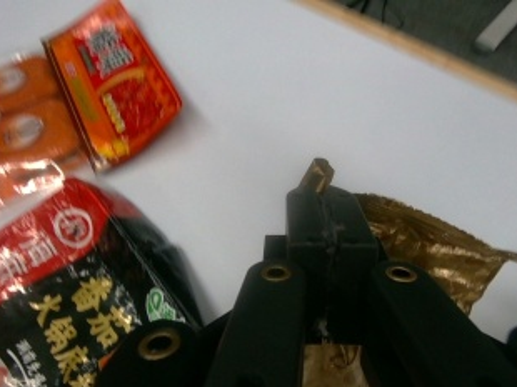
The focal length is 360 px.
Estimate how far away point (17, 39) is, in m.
0.37
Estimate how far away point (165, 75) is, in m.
0.31
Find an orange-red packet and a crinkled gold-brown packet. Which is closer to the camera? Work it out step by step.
Orange-red packet: at (119, 87), depth ≈ 31.8 cm
Crinkled gold-brown packet: at (422, 241), depth ≈ 11.2 cm
Comparison: 11.2 < 31.8
Closer to the camera: crinkled gold-brown packet
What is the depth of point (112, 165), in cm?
28.6
